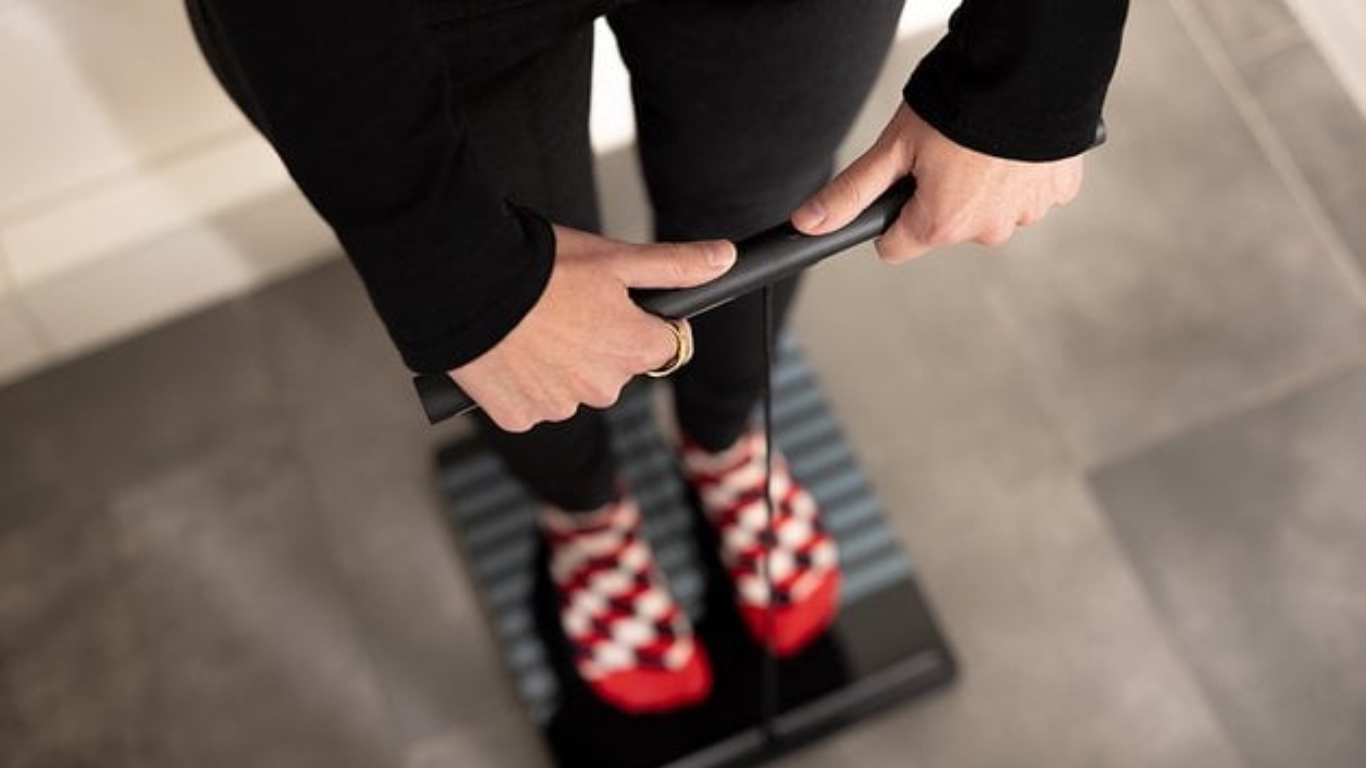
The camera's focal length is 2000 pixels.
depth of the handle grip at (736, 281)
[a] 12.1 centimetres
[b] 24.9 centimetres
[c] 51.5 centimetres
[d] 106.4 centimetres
d
